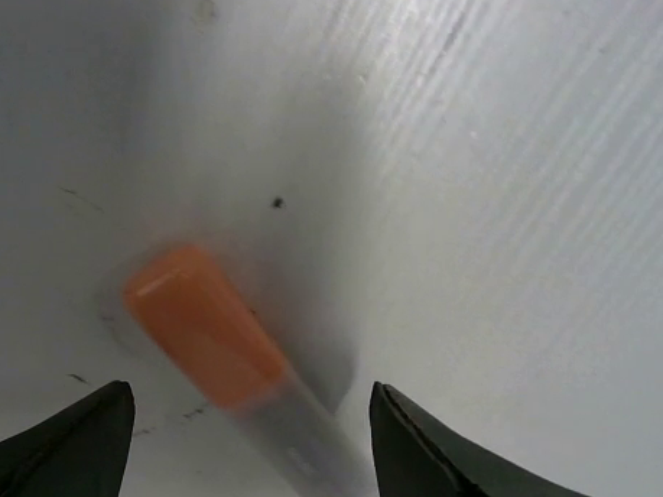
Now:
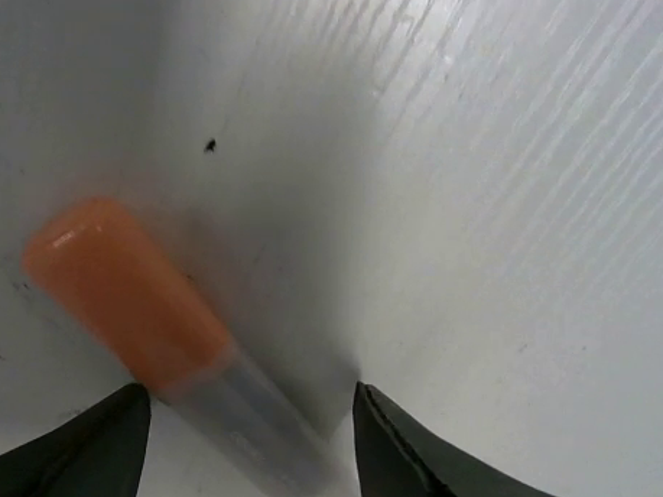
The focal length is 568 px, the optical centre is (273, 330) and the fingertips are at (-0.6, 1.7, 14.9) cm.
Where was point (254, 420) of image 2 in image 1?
[305, 436]
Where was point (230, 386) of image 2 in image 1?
[285, 406]
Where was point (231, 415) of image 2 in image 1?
[285, 432]
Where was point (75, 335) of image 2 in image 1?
[150, 362]
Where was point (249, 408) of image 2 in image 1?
[301, 425]
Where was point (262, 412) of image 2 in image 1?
[311, 429]
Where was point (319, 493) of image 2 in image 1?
out of view
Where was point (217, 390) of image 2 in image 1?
[275, 408]
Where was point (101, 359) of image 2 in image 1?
[171, 382]
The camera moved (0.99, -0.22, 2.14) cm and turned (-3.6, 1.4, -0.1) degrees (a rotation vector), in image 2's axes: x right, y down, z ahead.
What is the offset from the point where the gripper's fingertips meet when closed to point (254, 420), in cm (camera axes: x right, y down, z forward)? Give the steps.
Same point in image 1: (305, 436)
Lens distortion: small
With the camera's turn undone = (305, 436) rotated by (3.6, -1.4, 0.1) degrees = (291, 399)
Shift in x = 291 - 254 = 37 px
Pixels from centre = 291 - 273 = 18 px
Depth = (focal length * move right - pixels from centre * move ahead) / shift = (568 * 0.99 - 18 * 2.14) / 37 = (562.32 - 38.52) / 37 = 523.8 / 37 = 14.2 cm
Right of the camera = (x - centre x) * depth / focal length = (254 - 273) * 14.2 / 568 = -0.5 cm
Down from the camera = (y - centre y) * depth / focal length = (420 - 330) * 14.2 / 568 = 2.2 cm
Offset = (right, down, depth) - fingertips = (-0.5, 2.2, 14.2) - (-0.6, 1.7, 14.9) = (0.1, 0.5, -0.7) cm
If I closed now, would that point be between the fingertips? yes
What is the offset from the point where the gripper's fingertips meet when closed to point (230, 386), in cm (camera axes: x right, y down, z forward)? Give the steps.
Same point in image 1: (285, 406)
Lens distortion: small
With the camera's turn undone = (285, 406) rotated by (3.6, -1.4, 0.1) degrees = (271, 370)
Shift in x = 271 - 230 = 41 px
Pixels from centre = 271 - 273 = -2 px
Depth = (focal length * move right - pixels from centre * move ahead) / shift = (568 * 0.99 - (-2) * 2.14) / 41 = (562.32 - (-4.28)) / 41 = 566.6 / 41 = 13.8 cm
Right of the camera = (x - centre x) * depth / focal length = (230 - 273) * 13.8 / 568 = -1.0 cm
Down from the camera = (y - centre y) * depth / focal length = (386 - 330) * 13.8 / 568 = 1.4 cm
Offset = (right, down, depth) - fingertips = (-1.0, 1.4, 13.8) - (-0.6, 1.7, 14.9) = (-0.4, -0.3, -1.1) cm
If I closed now, would that point be between the fingertips? maybe
